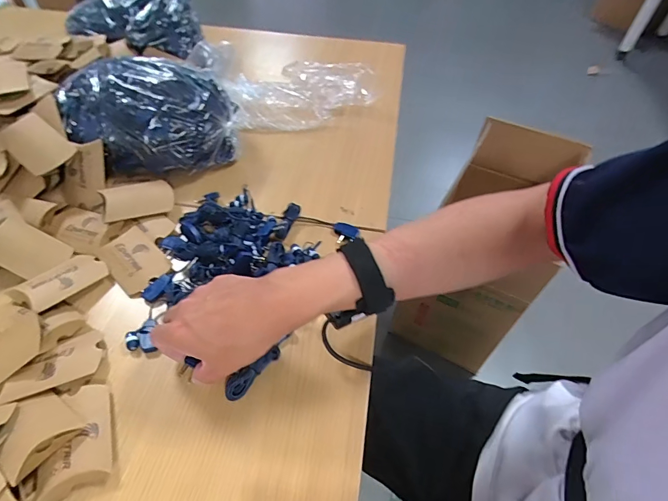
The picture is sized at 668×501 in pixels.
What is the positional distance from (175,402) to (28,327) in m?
0.169

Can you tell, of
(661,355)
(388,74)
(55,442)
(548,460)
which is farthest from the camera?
(388,74)

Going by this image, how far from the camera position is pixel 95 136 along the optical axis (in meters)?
0.524

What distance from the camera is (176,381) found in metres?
0.372

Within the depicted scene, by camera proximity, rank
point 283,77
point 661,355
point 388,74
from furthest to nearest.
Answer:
point 388,74
point 283,77
point 661,355

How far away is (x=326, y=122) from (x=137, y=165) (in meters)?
0.309

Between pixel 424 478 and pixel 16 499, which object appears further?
pixel 424 478

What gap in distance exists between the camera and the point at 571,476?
0.385m

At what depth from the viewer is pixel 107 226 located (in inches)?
19.10

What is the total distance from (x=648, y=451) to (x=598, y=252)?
0.469 ft

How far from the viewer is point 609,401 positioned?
32.5cm

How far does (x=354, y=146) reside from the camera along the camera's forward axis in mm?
712

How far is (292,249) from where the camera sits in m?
0.480

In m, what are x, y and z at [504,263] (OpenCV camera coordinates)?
(0.155, 0.012, 0.351)

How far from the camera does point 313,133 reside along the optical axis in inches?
26.18

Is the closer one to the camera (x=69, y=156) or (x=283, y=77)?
(x=69, y=156)

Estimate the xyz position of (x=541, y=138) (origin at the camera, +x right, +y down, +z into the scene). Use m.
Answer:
(0.604, -0.327, 1.123)

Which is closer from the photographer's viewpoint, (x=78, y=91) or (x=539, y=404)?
(x=539, y=404)

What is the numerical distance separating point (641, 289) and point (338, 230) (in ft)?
1.025

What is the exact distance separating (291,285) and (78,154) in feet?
1.293

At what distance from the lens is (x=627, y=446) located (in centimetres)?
29.1

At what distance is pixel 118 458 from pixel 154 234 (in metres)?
0.259

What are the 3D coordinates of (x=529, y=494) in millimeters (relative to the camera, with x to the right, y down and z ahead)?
(193, 241, 380)
